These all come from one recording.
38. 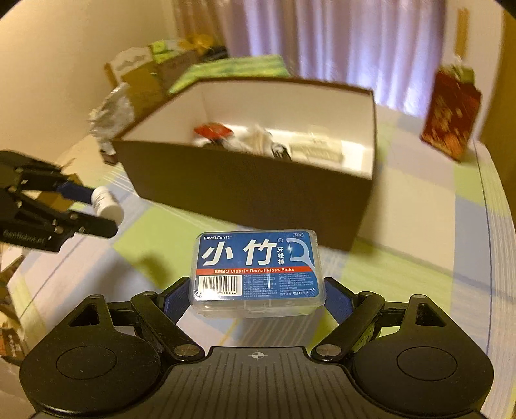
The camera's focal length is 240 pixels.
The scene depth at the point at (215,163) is 24.1 centimetres.
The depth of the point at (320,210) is 23.5 centimetres.
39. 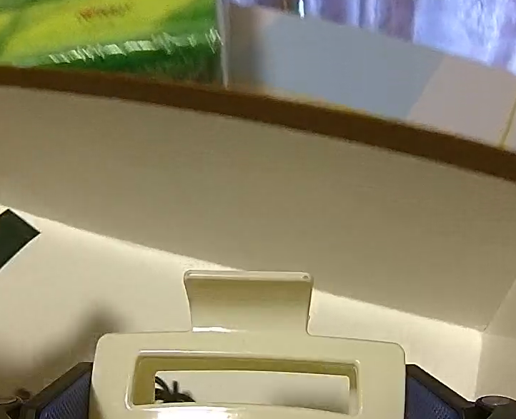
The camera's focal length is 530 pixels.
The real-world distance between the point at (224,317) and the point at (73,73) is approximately 13.8 centimetres.
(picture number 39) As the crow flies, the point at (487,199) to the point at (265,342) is 10.7 centimetres.
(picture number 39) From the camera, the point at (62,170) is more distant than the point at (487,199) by 8.0 centimetres.
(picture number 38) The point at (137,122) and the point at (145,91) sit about 93.5 centimetres from each other.
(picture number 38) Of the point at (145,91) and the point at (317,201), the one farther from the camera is the point at (145,91).
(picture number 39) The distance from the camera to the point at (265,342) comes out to 12.6 centimetres.
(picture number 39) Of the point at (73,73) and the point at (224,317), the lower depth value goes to the point at (224,317).
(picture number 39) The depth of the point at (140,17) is 28.5 centimetres.
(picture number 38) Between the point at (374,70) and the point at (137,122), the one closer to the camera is the point at (137,122).
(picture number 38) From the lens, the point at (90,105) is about 122.6 centimetres away.
